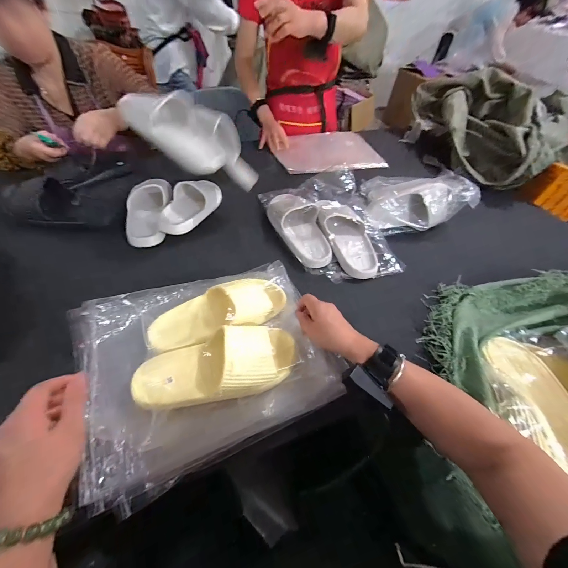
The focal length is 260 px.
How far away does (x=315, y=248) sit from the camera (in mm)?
638

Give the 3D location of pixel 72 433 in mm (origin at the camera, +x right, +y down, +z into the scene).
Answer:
(-214, 151, 265)

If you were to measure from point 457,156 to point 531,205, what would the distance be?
29.8cm

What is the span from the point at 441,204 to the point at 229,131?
0.570 meters

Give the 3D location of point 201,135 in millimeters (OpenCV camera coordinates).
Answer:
(-188, -338, 596)

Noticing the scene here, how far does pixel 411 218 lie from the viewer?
71.7 cm

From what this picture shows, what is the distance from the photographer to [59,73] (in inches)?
31.94

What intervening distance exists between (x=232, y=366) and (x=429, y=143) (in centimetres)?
113.0

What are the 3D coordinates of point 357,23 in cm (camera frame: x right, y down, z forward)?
(22.5, -79.1, 79.7)

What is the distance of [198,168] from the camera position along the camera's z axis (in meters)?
0.561

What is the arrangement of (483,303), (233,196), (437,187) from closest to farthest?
(483,303), (437,187), (233,196)

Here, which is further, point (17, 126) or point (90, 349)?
point (17, 126)

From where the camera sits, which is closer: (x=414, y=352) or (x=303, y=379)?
(x=303, y=379)

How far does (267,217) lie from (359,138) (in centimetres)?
60.7

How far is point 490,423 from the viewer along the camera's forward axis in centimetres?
31.1

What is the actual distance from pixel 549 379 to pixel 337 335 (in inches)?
15.66

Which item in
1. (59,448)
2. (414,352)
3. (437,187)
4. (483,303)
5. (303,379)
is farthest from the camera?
(437,187)

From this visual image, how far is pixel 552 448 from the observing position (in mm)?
389

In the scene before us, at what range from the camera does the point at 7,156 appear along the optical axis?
0.746 metres

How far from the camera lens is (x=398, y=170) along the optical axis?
117.3 cm

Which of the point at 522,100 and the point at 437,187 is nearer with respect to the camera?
the point at 437,187

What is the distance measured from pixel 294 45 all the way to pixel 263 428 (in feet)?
3.399

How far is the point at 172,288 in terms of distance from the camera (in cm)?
51.2
